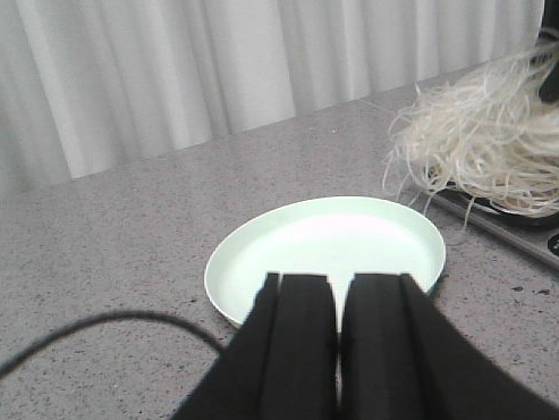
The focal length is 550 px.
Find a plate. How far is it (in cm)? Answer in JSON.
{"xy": [337, 236], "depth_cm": 48.6}
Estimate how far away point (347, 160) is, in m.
0.648
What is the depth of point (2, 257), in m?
0.543
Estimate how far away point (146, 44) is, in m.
0.701
